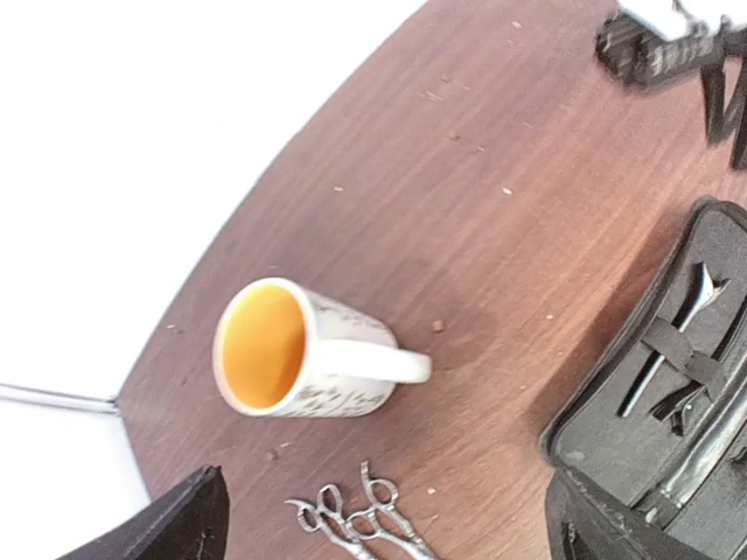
Question: Nudging the white patterned mug sideways with fingers on its right side in the camera's view: away from the gripper or toward the gripper?
Answer: away from the gripper

Question: If you had to nudge the white patterned mug into the gripper's reach, which direction, left or right, in the camera frame would you nudge it?
Answer: right

